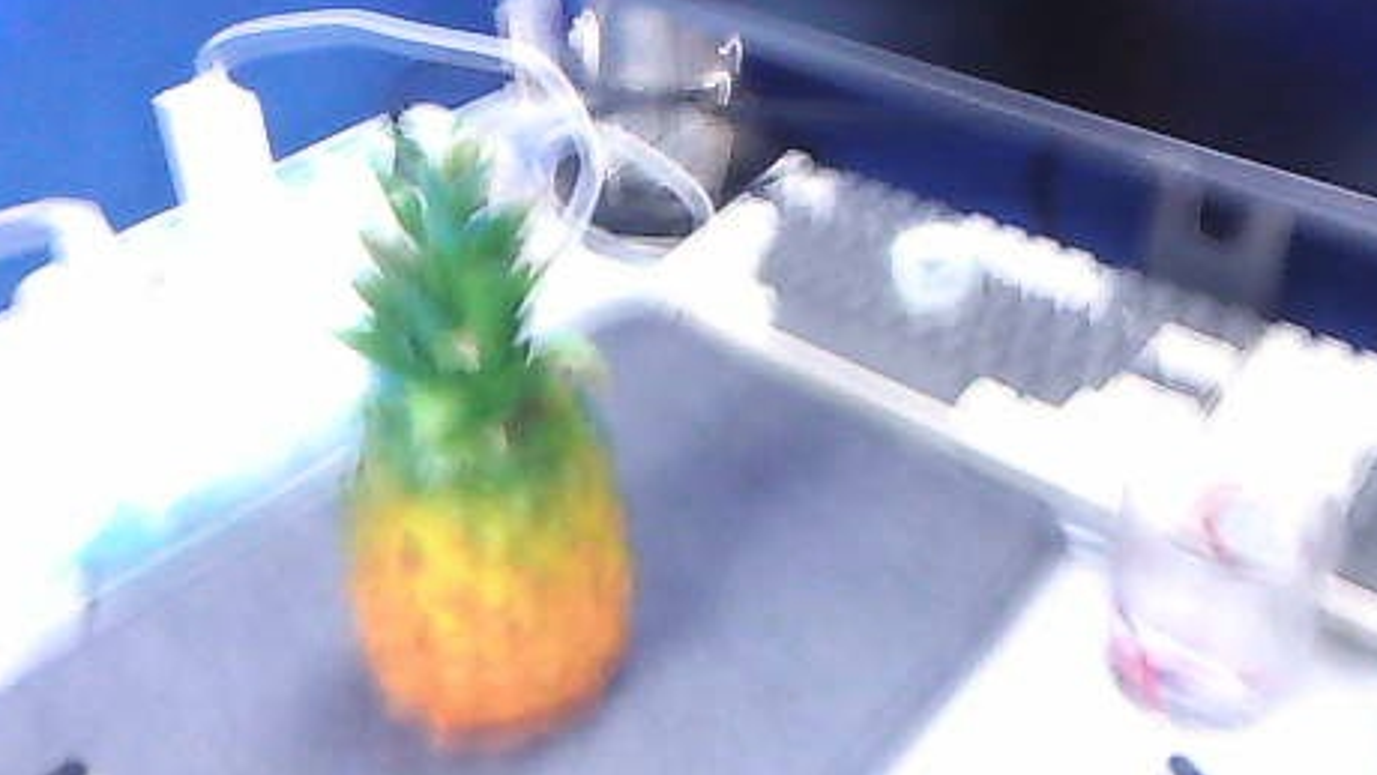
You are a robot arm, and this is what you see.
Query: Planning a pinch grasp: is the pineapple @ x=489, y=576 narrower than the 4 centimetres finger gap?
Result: no
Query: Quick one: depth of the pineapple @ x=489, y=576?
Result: around 45.5 centimetres
